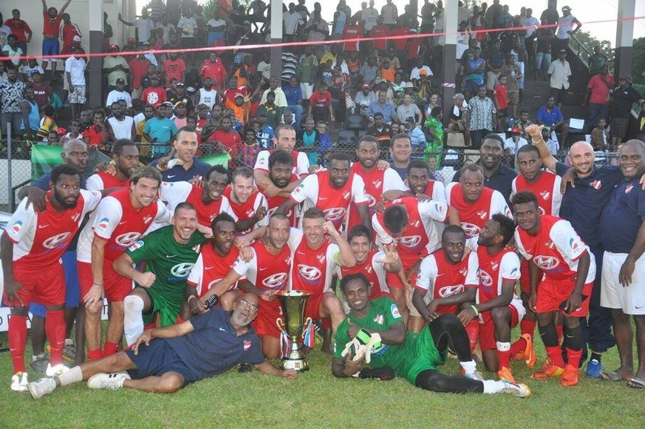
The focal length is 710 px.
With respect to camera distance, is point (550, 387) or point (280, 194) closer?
point (550, 387)

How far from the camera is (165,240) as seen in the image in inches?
271

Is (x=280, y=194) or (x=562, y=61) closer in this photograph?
(x=280, y=194)

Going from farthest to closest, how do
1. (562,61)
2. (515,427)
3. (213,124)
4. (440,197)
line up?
(562,61), (213,124), (440,197), (515,427)

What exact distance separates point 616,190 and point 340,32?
14.8 m

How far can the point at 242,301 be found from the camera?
21.3ft

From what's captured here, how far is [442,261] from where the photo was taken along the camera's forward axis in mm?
6949

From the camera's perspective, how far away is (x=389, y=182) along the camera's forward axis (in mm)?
7867

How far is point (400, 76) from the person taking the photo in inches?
723

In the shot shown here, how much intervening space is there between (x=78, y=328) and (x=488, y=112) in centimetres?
1247

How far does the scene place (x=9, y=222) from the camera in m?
5.96

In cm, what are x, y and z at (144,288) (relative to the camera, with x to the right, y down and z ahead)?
(-174, 73, 690)

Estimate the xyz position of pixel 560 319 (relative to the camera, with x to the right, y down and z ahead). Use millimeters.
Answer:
(2379, 1053, 7051)

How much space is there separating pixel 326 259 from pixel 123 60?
12.5 meters

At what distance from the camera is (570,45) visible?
76.0 ft

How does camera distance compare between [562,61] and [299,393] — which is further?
[562,61]

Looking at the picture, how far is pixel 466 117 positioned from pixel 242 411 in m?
12.9

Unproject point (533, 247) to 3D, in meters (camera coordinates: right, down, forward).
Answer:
(2.00, 0.31, 6.68)

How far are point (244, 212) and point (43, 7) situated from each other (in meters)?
14.1

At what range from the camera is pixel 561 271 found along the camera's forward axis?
674 centimetres

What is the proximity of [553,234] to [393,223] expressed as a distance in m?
1.58

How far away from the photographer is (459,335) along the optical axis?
6.32 meters

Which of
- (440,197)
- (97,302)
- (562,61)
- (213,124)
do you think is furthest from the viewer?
(562,61)
